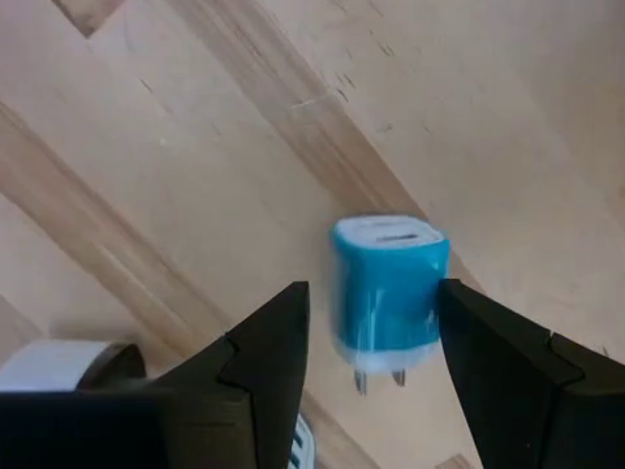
distance from camera to the spot at (81, 383)? Measure in mm.
around 132 mm
Estimate the real-world distance between the spot at (604, 229) and the spot at (81, 383). Measure in mm.
around 164 mm
What's the depth to the spot at (576, 315)? Measure in mm.
around 131 mm
Which lies at the greater depth: the spot at (35, 443) or the charger at pixel (387, 287)?
the charger at pixel (387, 287)
